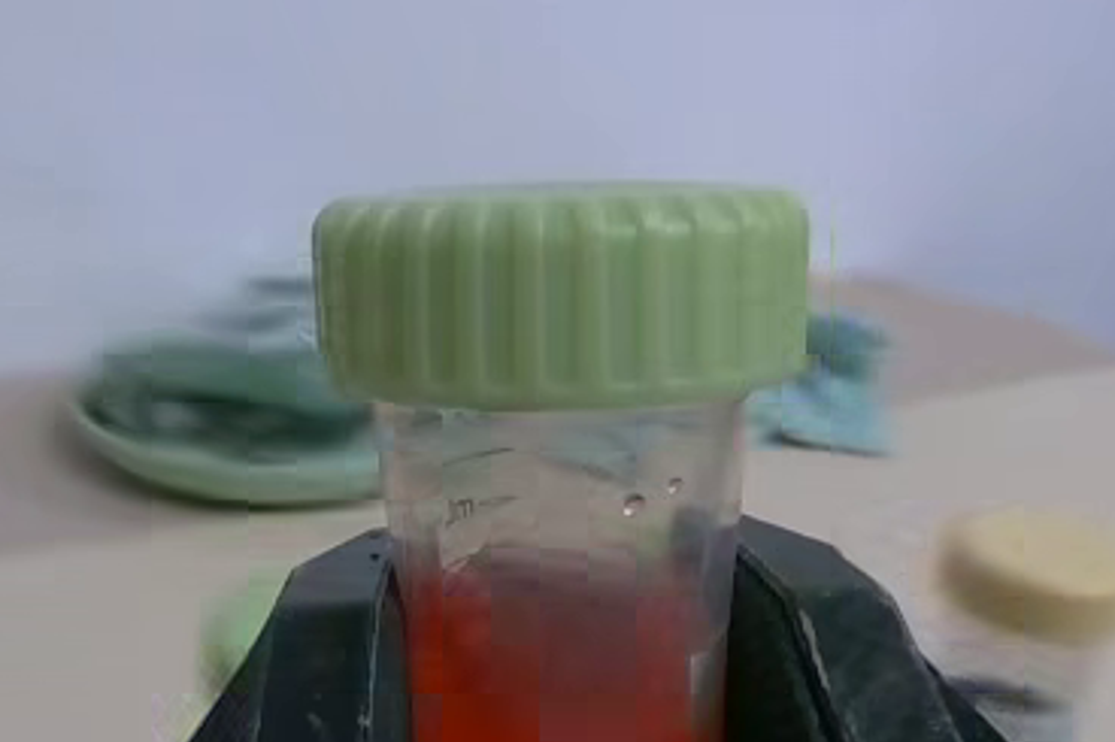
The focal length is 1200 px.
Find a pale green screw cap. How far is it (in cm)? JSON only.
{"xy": [534, 298], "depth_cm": 6.9}
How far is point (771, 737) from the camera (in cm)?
7.6
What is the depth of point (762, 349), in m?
0.07
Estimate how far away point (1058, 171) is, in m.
0.92
